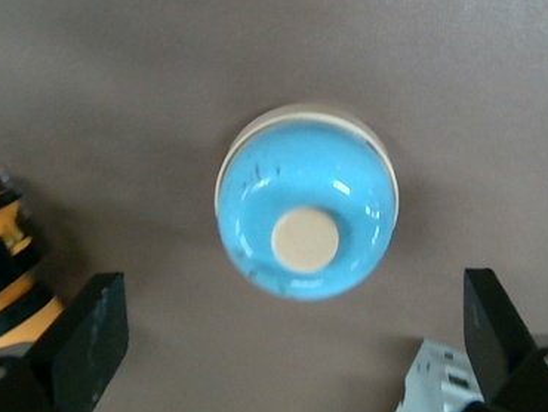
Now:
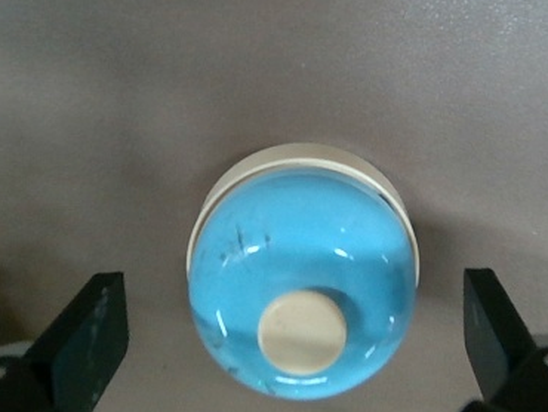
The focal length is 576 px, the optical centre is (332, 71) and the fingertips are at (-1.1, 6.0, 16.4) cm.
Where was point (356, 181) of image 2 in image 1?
[348, 131]
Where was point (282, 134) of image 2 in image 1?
[289, 96]
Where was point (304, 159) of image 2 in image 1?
[306, 114]
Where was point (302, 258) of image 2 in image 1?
[305, 185]
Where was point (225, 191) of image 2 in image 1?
[245, 140]
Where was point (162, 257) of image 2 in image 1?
[194, 196]
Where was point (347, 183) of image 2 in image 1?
[340, 131]
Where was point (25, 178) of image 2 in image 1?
[81, 135]
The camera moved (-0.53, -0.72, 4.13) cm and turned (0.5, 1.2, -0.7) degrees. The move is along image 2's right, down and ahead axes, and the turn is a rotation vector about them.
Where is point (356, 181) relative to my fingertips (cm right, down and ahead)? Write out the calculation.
Match in image 1: (348, 131)
Lens distortion: small
Corrected for the turn = (348, 131) rotated by (-0.5, -1.2, 0.7) degrees = (335, 136)
Shift in y = 136 - 181 = -45 px
Pixels from centre = 136 - 71 = 65 px
Depth = (focal length * move down - pixels from centre * move ahead) / shift = (576 * (-0.72) - 65 * 4.13) / (-45) = (-414.72 - 268.45) / (-45) = -683.17 / (-45) = 15.2 cm
Right of the camera = (x - centre x) * depth / focal length = (356 - 332) * 15.2 / 576 = 0.6 cm
Down from the camera = (y - centre y) * depth / focal length = (181 - 71) * 15.2 / 576 = 2.9 cm
Offset = (right, down, depth) - fingertips = (0.6, 2.9, 15.2) - (-1.1, 6.0, 16.4) = (1.7, -3.1, -1.2) cm
Between the fingers? no
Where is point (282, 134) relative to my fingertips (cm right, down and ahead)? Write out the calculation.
Match in image 1: (289, 96)
Lens distortion: small
Corrected for the turn = (289, 96) rotated by (-0.5, -1.2, 0.7) degrees = (276, 100)
Shift in y = 100 - 134 = -34 px
Pixels from centre = 100 - 71 = 29 px
Depth = (focal length * move down - pixels from centre * move ahead) / shift = (576 * (-0.72) - 29 * 4.13) / (-34) = (-414.72 - 119.77) / (-34) = -534.49 / (-34) = 15.7 cm
Right of the camera = (x - centre x) * depth / focal length = (282 - 332) * 15.7 / 576 = -1.4 cm
Down from the camera = (y - centre y) * depth / focal length = (134 - 71) * 15.7 / 576 = 1.7 cm
Offset = (right, down, depth) - fingertips = (-1.4, 1.7, 15.7) - (-1.1, 6.0, 16.4) = (-0.3, -4.3, -0.7) cm
Between the fingers? no
